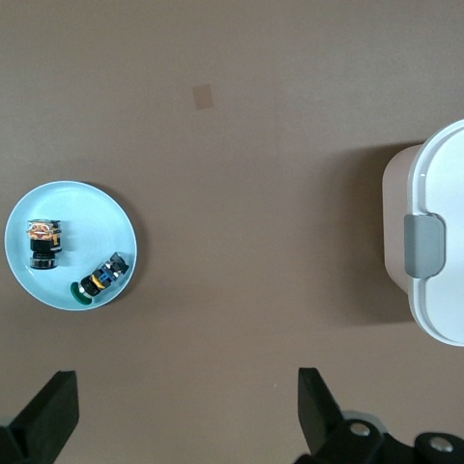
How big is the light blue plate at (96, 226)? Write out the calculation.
Physical span ≈ 18.2 cm
Opposite edges: (5, 246), (135, 246)
Apparent span = 135 − 5 = 130 px
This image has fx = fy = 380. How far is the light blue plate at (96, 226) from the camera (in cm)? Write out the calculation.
Distance from the camera = focal length × physical span ÷ apparent span = 380 × 18.2 ÷ 130 = 53.2 cm
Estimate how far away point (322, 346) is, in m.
0.558
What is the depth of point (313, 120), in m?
0.496
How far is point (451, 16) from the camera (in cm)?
46.9
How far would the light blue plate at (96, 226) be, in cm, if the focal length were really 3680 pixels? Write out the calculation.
Distance from the camera = focal length × physical span ÷ apparent span = 3680 × 18.2 ÷ 130 = 515.2 cm
